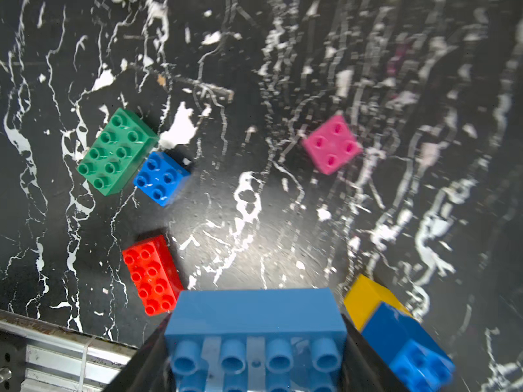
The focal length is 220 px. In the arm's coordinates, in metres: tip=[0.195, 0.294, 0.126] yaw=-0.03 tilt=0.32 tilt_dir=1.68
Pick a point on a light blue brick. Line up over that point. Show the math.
Light blue brick: at (254, 310)
Where the gripper would land: (261, 323)
Gap right in the image ≈ -0.001 m
Gap up in the image ≈ 0.016 m
Image right, in the arm's axes = (cos(yaw), sin(yaw)) = (cos(-0.03), sin(-0.03)) = (1.000, -0.030)
Image up, in the arm's axes = (-sin(yaw), cos(yaw)) = (0.030, 1.000)
Move = gap right × image right + gap up × image up = -0.001 × (1.000, -0.030) + 0.016 × (0.030, 1.000) = (-0.001, 0.016) m
Target = tip + move = (0.195, 0.294) + (-0.001, 0.016) = (0.194, 0.310) m
Length of the move = √((-0.001)² + 0.016²) = 0.016 m
Lined up before the move (within 0.02 m)? 0.016 < 0.02, so yes
